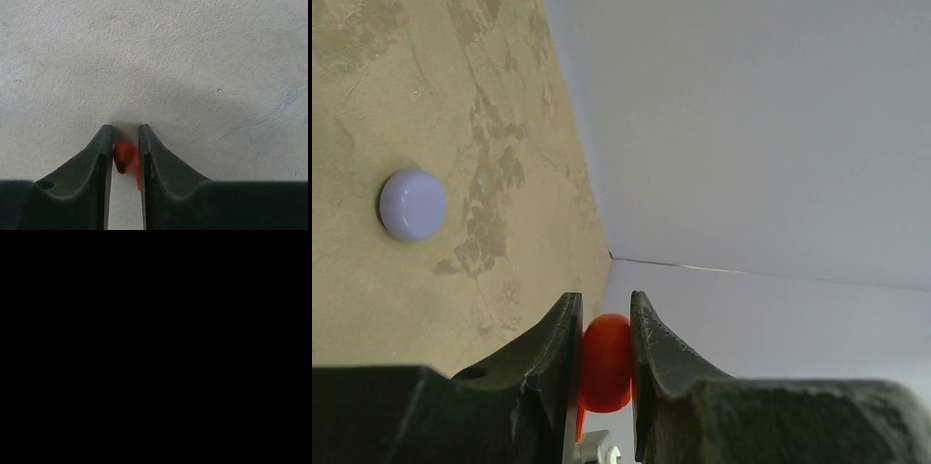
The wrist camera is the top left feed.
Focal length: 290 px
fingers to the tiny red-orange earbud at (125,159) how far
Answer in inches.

~0.6 inches

